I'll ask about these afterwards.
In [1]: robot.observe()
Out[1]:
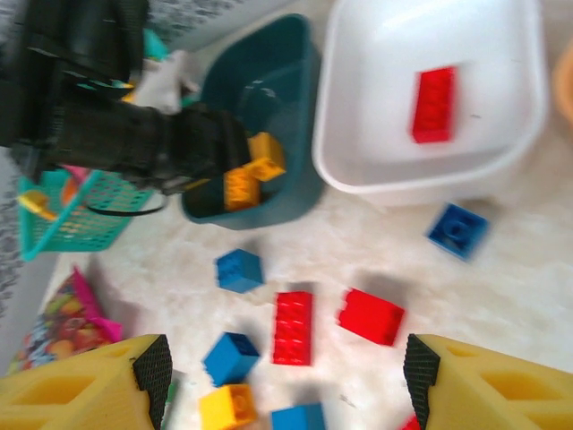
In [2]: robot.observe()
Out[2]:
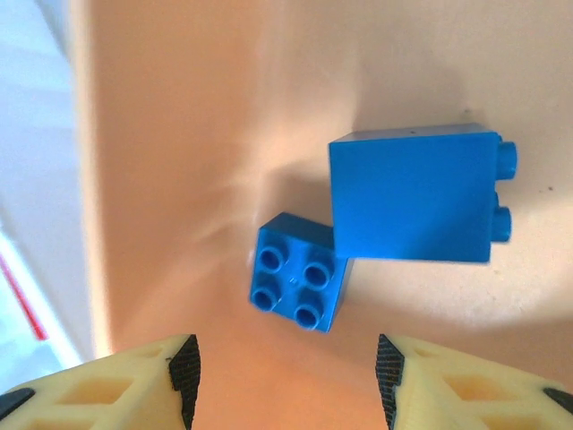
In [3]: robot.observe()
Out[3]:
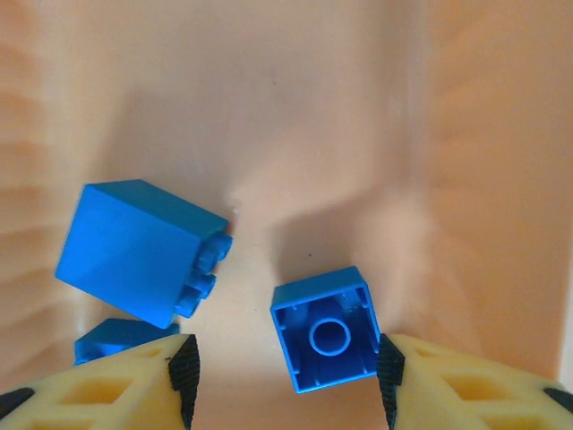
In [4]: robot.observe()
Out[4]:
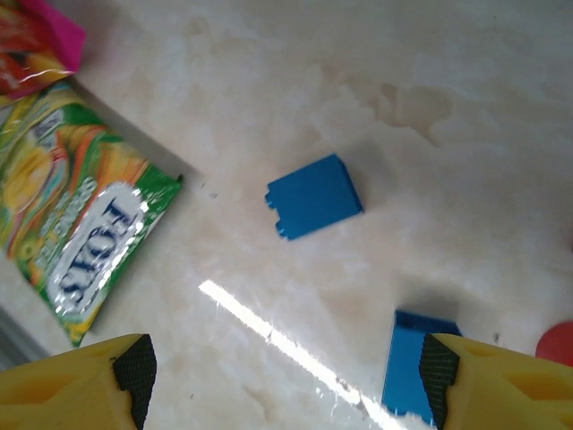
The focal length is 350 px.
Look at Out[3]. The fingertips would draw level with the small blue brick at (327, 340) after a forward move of 2 cm.
